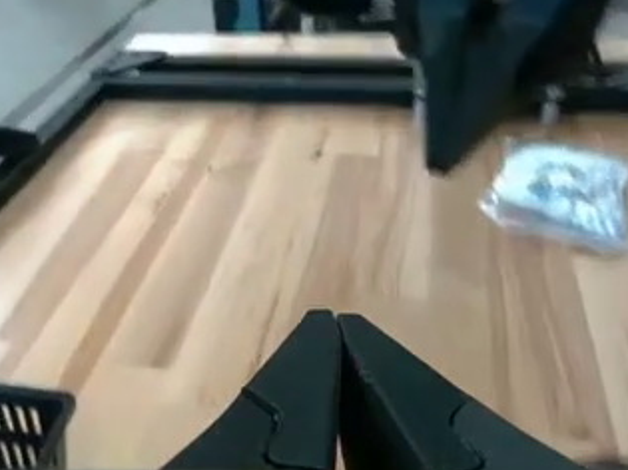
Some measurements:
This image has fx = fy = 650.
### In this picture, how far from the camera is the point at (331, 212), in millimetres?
I'd say 470mm.

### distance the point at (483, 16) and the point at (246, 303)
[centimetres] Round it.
Estimated: 23cm.

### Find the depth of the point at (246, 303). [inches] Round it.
Estimated at 16in.

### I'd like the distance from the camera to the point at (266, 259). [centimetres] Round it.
Roughly 43cm.

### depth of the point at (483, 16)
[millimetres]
Around 230mm.

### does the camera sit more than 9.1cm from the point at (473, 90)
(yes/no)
Yes

